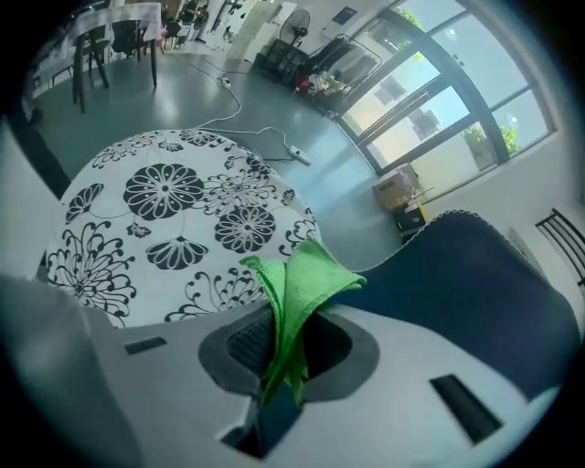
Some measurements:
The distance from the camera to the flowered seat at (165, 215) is 0.133 meters.
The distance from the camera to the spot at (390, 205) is 1.891 meters.
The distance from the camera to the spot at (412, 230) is 2.004 meters.
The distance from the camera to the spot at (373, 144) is 2.228 meters.
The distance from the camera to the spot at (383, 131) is 1.966 meters.
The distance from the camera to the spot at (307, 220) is 0.228 meters.
